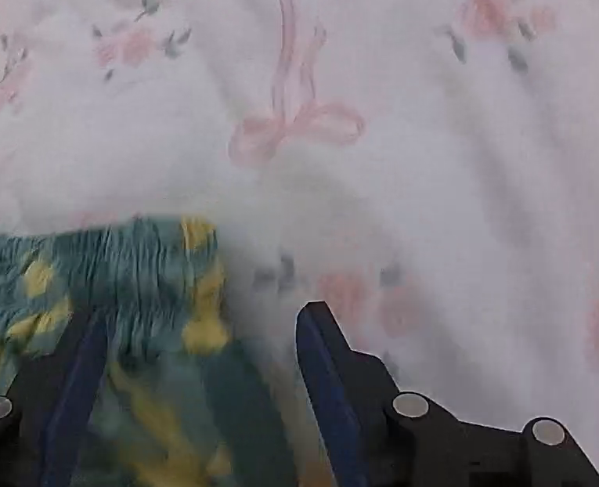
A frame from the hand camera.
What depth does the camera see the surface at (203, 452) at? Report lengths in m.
Roughly 0.129 m
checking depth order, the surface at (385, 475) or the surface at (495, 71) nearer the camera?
The surface at (385, 475)
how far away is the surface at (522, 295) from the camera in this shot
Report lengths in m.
Roughly 0.128 m
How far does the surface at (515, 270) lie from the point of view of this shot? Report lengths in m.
Roughly 0.130 m
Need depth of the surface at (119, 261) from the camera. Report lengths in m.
Roughly 0.149 m
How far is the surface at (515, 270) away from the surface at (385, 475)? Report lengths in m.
Roughly 0.079 m
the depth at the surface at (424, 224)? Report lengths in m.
Roughly 0.141 m
